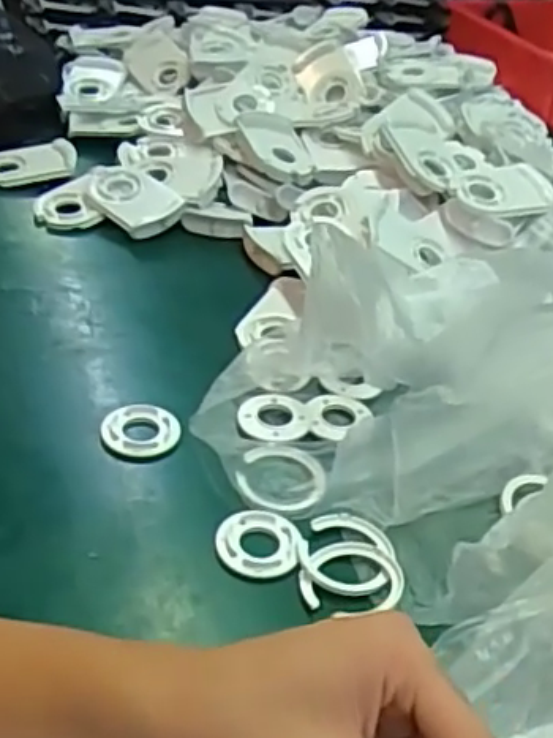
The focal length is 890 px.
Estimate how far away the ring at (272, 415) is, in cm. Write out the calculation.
Edge pixels: (236, 418), (306, 418)
Physical span ≈ 4.3 cm
Span in pixels = 306 - 236 = 70 px
Depth = focal length * physical span / span in pixels = 890 * 4.3 / 70 = 54.7 cm
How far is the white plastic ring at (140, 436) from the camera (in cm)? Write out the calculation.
Edge pixels: (99, 431), (182, 431)
Physical span ≈ 4.8 cm
Span in pixels = 182 - 99 = 83 px
Depth = focal length * physical span / span in pixels = 890 * 4.8 / 83 = 51.5 cm
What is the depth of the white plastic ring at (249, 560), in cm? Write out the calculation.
Edge pixels: (214, 538), (301, 538)
Physical span ≈ 4.5 cm
Span in pixels = 301 - 214 = 87 px
Depth = focal length * physical span / span in pixels = 890 * 4.5 / 87 = 46.0 cm
